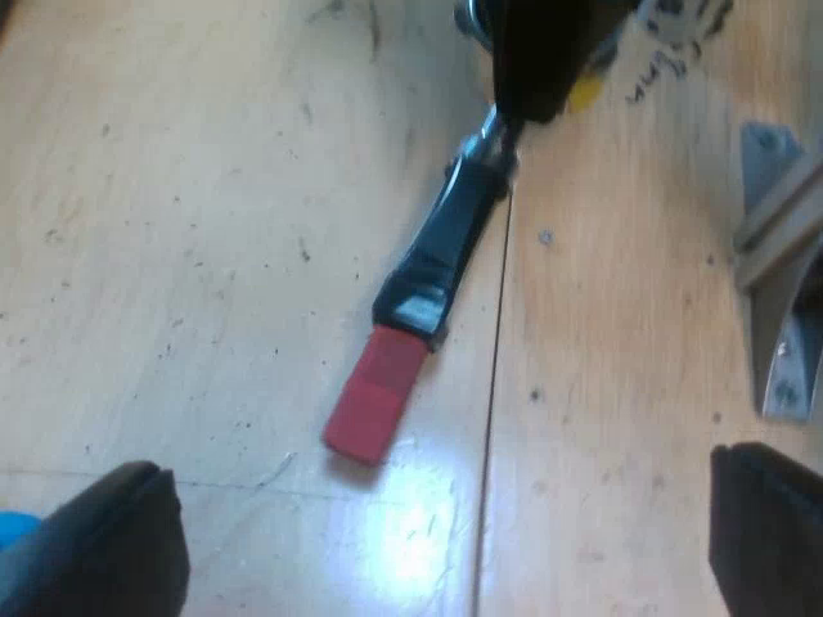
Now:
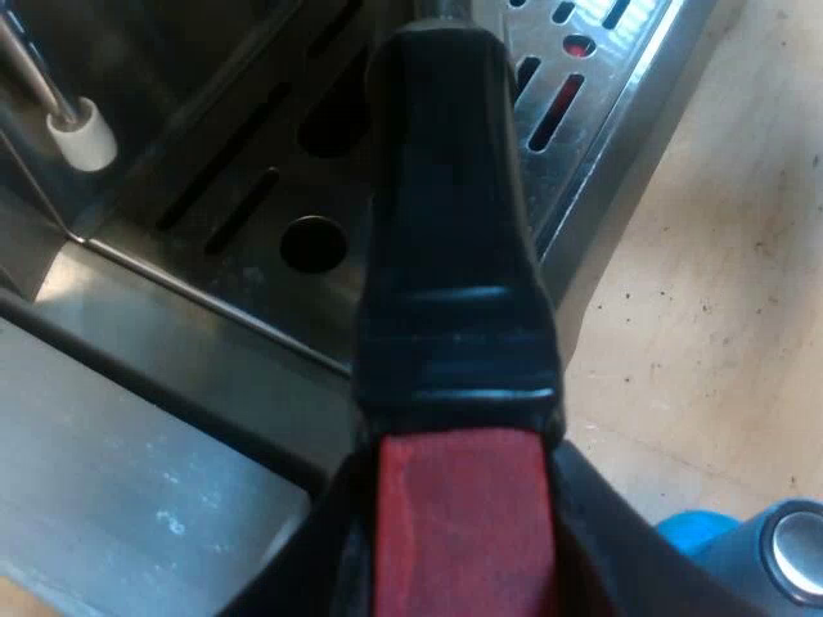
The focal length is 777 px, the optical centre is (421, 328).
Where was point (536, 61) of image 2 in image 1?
out of view
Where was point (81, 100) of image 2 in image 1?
out of view
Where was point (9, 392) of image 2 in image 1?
out of view
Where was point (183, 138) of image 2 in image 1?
out of view
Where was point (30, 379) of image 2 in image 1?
out of view
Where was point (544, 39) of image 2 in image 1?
out of view
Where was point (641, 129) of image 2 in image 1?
out of view
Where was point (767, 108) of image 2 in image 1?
[56, 80]
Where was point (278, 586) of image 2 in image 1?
on the gripper
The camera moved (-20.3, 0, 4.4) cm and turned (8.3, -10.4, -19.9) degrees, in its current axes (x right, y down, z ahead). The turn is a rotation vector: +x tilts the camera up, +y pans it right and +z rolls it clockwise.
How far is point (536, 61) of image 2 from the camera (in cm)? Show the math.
In image 1: out of view, so can't triangulate
Estimated depth ≈ 26.2 cm
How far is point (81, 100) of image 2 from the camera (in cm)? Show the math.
In image 1: out of view, so can't triangulate
Estimated depth ≈ 19.9 cm
